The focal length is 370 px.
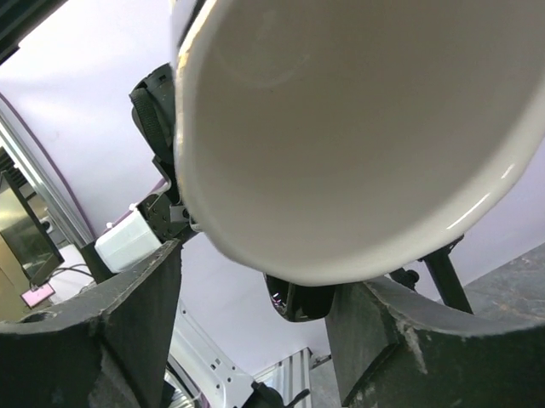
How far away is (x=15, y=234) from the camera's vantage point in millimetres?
819

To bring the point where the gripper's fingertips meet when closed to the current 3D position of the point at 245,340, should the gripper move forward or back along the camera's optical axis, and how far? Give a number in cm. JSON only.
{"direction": "forward", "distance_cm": 71.3}

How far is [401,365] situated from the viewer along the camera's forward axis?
67 millimetres

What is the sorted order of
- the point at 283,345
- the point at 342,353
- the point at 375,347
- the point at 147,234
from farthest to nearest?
the point at 283,345, the point at 147,234, the point at 342,353, the point at 375,347

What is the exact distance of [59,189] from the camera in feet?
2.669

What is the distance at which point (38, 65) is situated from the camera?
77.9cm

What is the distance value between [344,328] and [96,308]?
0.067m

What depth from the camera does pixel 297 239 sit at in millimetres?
87

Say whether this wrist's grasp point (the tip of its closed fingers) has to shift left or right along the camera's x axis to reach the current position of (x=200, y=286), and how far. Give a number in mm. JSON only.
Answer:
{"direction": "left", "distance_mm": 156}

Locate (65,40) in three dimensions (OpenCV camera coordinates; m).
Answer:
(-0.446, -0.354, 0.766)

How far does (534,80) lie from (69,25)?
91.1cm

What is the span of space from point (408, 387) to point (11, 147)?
95.6 cm

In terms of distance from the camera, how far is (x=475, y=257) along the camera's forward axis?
0.796 meters

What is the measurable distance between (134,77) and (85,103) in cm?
12.8

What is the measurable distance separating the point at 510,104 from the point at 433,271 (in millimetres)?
556

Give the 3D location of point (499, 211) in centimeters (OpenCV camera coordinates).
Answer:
(46.8, 1.5, 78.3)

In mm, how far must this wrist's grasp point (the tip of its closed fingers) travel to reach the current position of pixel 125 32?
776

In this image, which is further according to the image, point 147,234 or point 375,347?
point 147,234

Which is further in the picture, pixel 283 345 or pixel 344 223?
pixel 283 345

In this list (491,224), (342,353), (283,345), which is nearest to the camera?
(342,353)

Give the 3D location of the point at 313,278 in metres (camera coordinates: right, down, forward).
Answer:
(0.009, 0.017, 0.085)

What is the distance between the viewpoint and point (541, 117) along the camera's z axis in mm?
80

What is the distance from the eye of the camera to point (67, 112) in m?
0.795

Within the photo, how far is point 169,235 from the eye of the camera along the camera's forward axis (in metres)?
0.349

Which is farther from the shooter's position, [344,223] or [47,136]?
[47,136]

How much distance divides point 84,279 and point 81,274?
0.064 ft

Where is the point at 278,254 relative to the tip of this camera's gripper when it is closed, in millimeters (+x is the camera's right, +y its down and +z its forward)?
(11, -6, -65)
